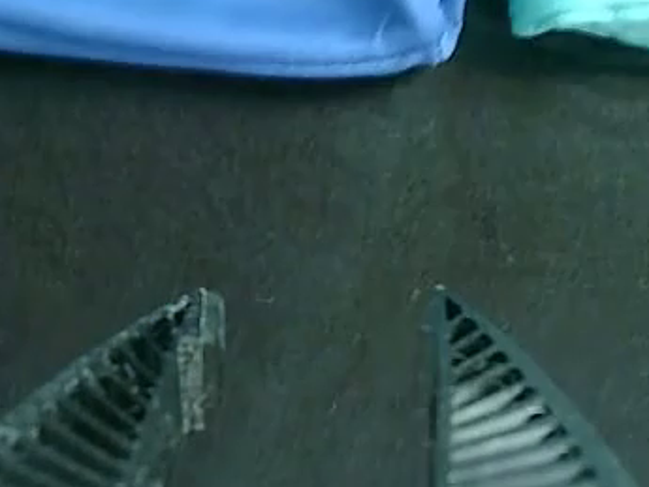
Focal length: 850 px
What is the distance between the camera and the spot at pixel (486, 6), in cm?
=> 23.1 cm
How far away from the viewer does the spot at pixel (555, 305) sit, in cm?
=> 24.5 cm
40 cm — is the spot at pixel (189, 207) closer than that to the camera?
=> yes
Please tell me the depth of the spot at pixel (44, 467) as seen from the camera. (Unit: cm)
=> 9.2 cm
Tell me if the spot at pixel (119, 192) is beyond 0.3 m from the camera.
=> no
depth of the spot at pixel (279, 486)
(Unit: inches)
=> 9.2 in
